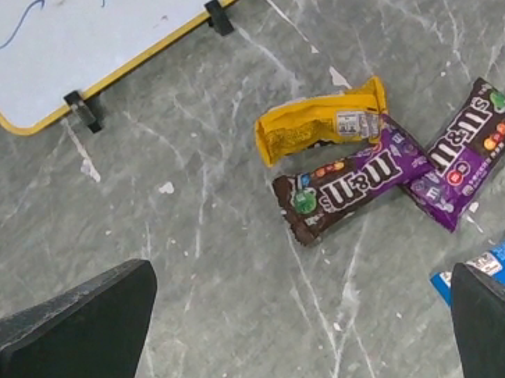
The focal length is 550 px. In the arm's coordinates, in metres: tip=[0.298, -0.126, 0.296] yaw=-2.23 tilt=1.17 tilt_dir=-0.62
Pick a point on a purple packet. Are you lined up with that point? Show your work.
Purple packet: at (484, 128)
Where the gripper would land if it went straight down: (368, 342)
Error right in the picture ≈ 0.096 m
Error up in the picture ≈ 0.160 m
Picture right, in the arm's axes = (cos(yaw), sin(yaw)) = (cos(-2.23), sin(-2.23)) = (-0.612, -0.790)
Picture up, in the arm's axes = (-sin(yaw), cos(yaw)) = (0.790, -0.612)
Move = error right × picture right + error up × picture up = 0.096 × (-0.612, -0.790) + 0.160 × (0.790, -0.612) = (0.068, -0.174) m
New position = tip + move = (0.298, -0.126) + (0.068, -0.174) = (0.366, -0.300) m
Length of the move = √(0.068² + (-0.174)²) = 0.187 m
Lined up (within 0.02 m)? 0.187 ≥ 0.02, so no
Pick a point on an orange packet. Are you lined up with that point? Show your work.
Orange packet: at (299, 125)
Where the gripper would land if it went straight down: (368, 342)
Error right in the picture ≈ -0.049 m
Error up in the picture ≈ 0.166 m
Picture right, in the arm's axes = (cos(yaw), sin(yaw)) = (cos(-2.23), sin(-2.23)) = (-0.612, -0.790)
Picture up, in the arm's axes = (-sin(yaw), cos(yaw)) = (0.790, -0.612)
Move = error right × picture right + error up × picture up = -0.049 × (-0.612, -0.790) + 0.166 × (0.790, -0.612) = (0.161, -0.063) m
New position = tip + move = (0.298, -0.126) + (0.161, -0.063) = (0.459, -0.189) m
Length of the move = √(0.161² + (-0.063)²) = 0.173 m
Lined up (within 0.02 m)? 0.173 ≥ 0.02, so no
